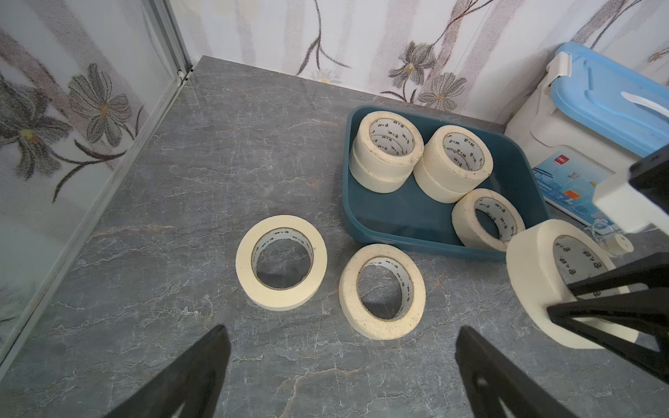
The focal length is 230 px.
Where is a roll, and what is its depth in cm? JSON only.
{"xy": [284, 227], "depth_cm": 32.5}
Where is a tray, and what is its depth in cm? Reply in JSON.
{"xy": [400, 218], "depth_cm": 40.9}
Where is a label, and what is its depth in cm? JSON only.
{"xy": [568, 176], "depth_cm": 44.3}
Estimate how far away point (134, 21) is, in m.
0.403
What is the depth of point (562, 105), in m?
0.367
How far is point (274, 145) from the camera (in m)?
0.435
